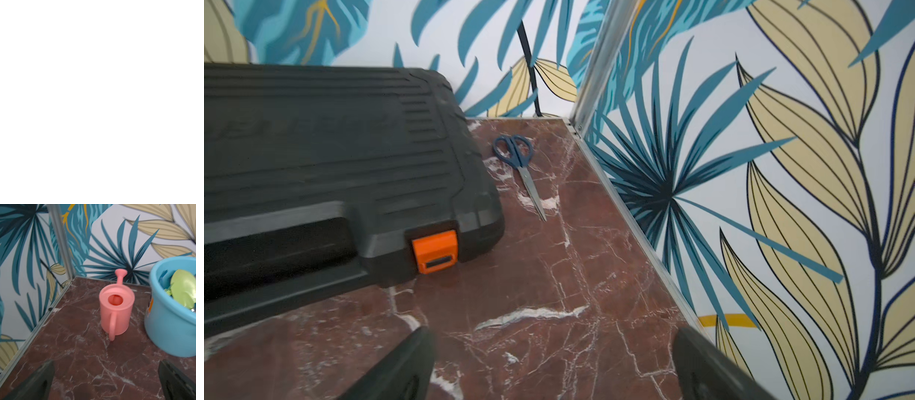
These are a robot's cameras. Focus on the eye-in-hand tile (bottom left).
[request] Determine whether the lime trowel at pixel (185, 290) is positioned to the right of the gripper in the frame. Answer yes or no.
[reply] yes
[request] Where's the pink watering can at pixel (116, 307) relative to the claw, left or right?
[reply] right
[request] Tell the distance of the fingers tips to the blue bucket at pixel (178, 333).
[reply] 8 inches
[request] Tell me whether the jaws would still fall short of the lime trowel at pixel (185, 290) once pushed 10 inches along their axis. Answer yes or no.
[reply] no
